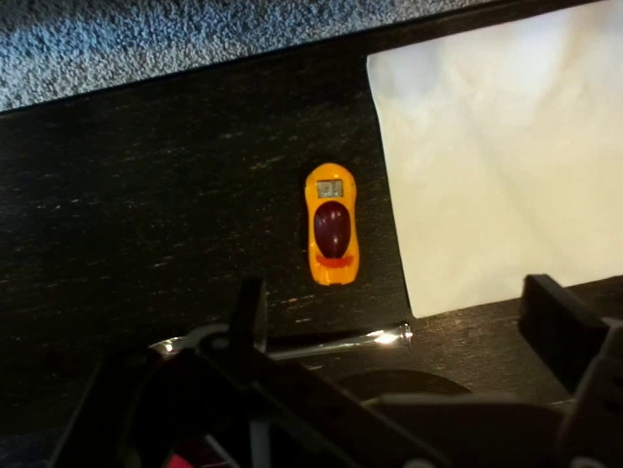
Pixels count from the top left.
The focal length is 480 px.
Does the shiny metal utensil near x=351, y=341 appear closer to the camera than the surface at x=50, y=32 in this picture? Yes.
